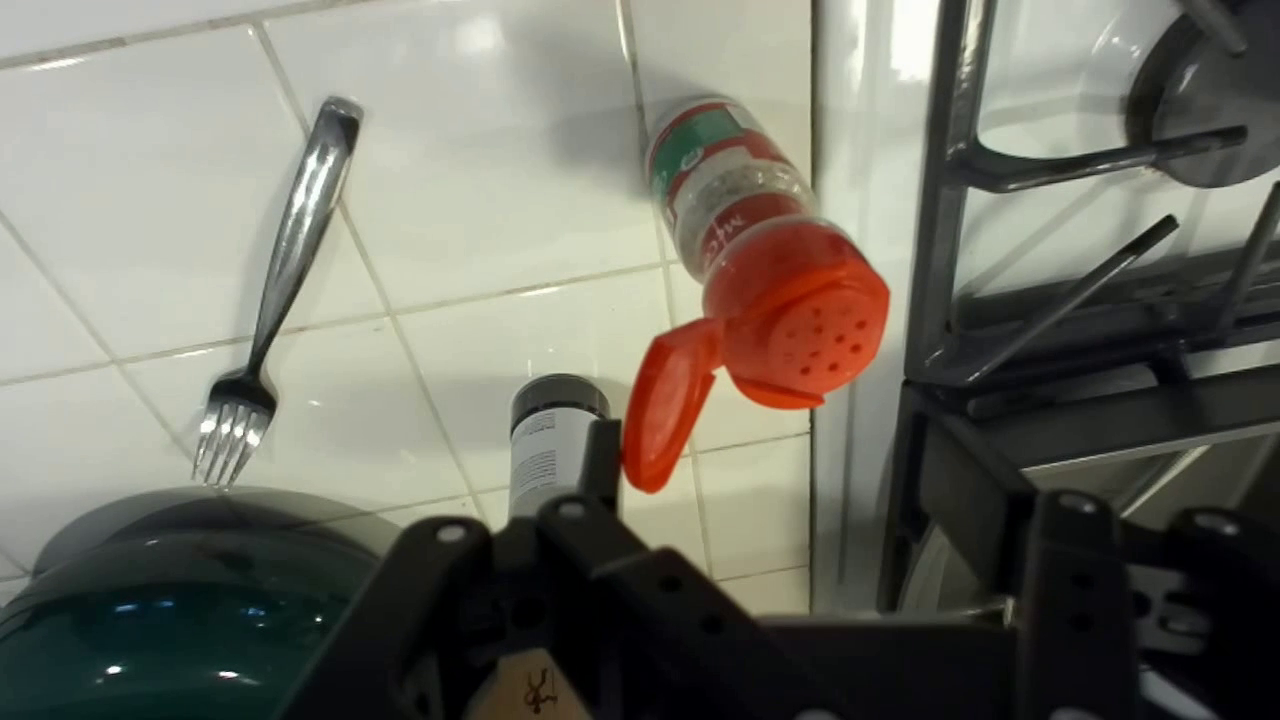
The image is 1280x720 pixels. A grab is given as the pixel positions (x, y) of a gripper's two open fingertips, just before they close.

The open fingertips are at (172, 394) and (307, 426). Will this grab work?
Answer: Yes

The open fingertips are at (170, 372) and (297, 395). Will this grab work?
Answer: No

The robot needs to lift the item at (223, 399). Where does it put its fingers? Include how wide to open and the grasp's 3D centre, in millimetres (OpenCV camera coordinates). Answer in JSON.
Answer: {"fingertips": [[175, 417], [285, 450]], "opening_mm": 45, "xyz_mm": [-180, 30, 320]}

